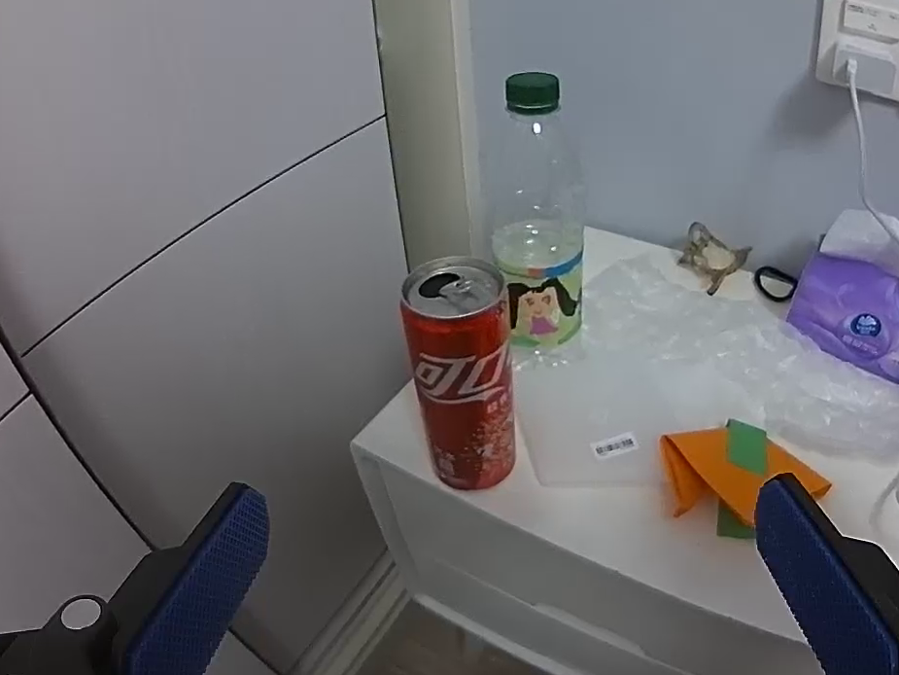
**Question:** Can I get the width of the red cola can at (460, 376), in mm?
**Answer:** 53 mm

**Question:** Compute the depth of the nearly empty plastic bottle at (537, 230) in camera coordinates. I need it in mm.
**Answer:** 378 mm

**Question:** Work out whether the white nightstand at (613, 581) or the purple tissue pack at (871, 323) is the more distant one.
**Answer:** The purple tissue pack

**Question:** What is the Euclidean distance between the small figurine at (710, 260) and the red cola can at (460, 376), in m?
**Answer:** 0.307 m

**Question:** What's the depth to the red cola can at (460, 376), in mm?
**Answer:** 309 mm

